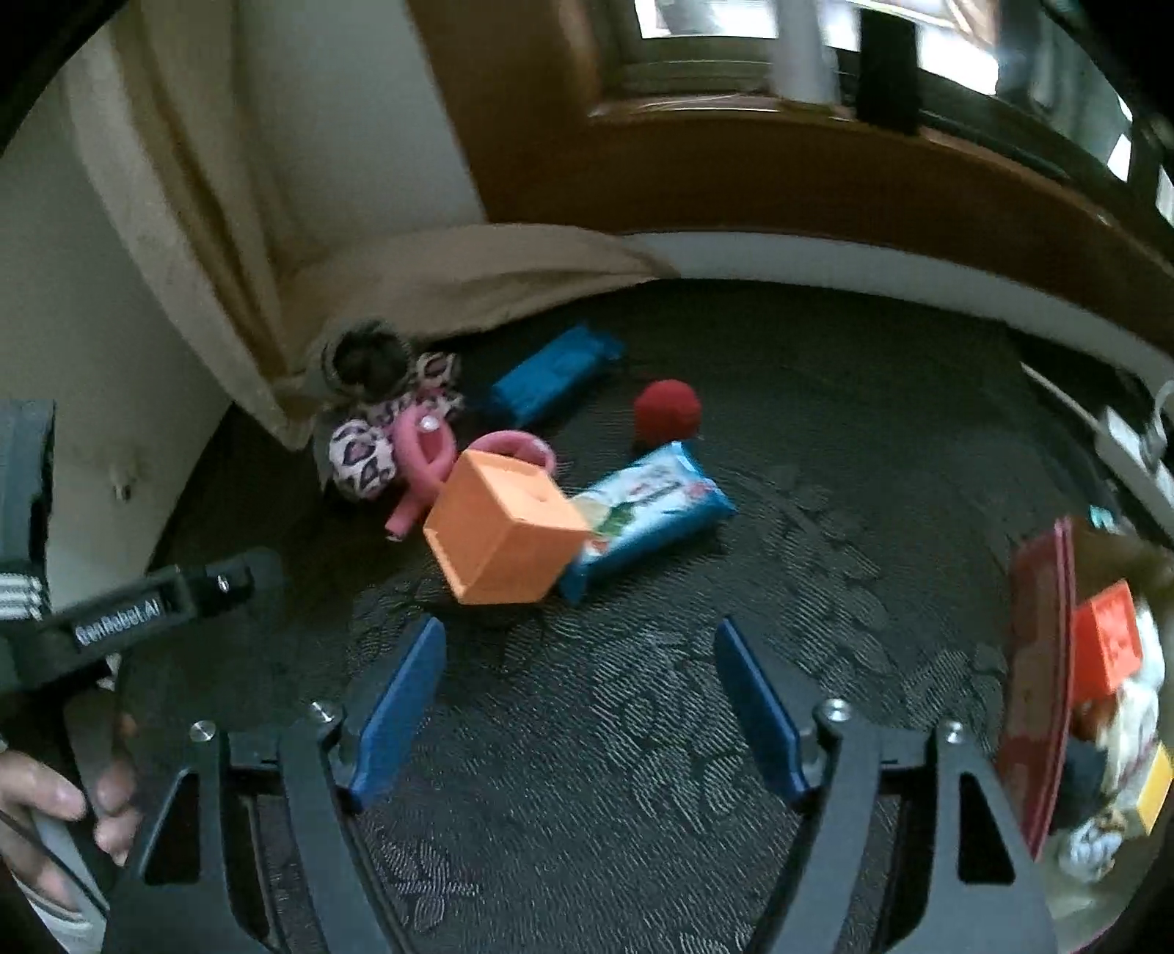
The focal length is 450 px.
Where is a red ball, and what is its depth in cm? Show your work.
Position in the image: (666, 409)
Endpoints: (634, 415), (701, 410)
Span in the image = sqrt((701 - 634)^2 + (415 - 410)^2) = 67 px
True span ≈ 3.9 cm
Depth = focal length * true span / span in the image = 450 * 3.9 / 67 = 26.2 cm
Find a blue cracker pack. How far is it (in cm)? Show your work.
Position in the image: (662, 498)
Endpoints: (607, 477), (649, 552)
Span in the image = sqrt((649 - 607)^2 + (552 - 477)^2) = 86 px
True span ≈ 4.7 cm
Depth = focal length * true span / span in the image = 450 * 4.7 / 86 = 24.6 cm
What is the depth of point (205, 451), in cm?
42.0
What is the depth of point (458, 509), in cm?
20.9
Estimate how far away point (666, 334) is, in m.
0.329
